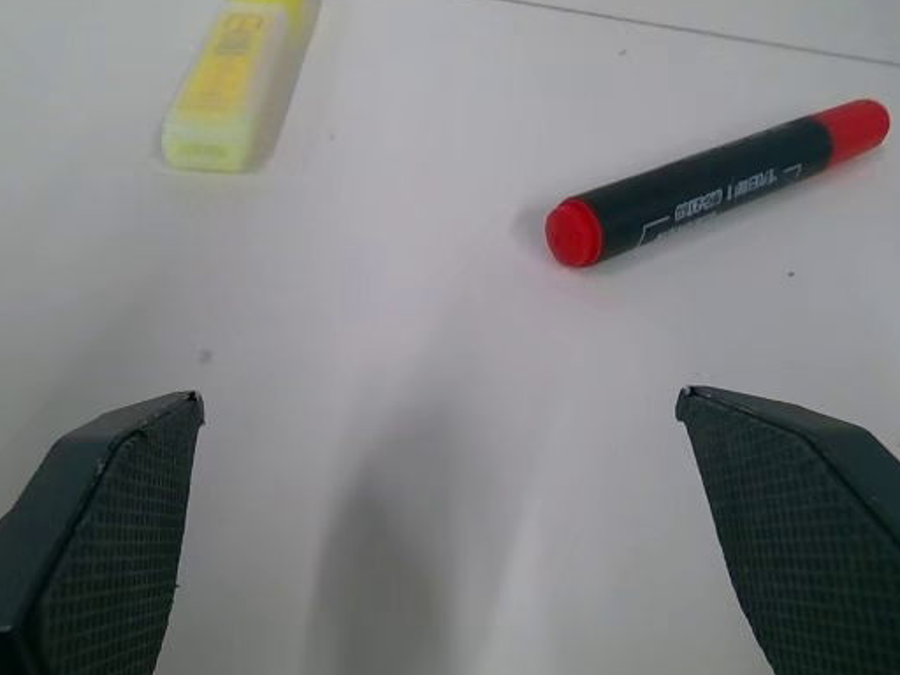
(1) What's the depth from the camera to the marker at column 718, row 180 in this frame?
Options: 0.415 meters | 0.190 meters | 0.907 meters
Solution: 0.190 meters
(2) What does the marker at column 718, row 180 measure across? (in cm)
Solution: 1.8 centimeters
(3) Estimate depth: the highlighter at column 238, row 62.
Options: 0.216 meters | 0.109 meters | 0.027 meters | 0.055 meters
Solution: 0.216 meters
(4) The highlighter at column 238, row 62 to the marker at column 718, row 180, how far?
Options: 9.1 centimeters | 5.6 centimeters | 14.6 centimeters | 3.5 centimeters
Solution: 14.6 centimeters
